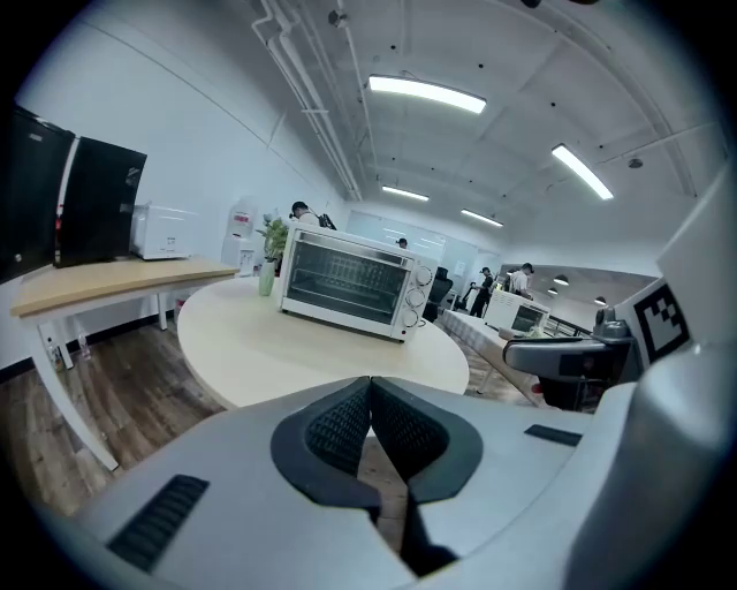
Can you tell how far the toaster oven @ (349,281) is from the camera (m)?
about 0.503 m
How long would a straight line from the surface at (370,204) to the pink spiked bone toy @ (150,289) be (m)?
can't see any pink spiked bone toy
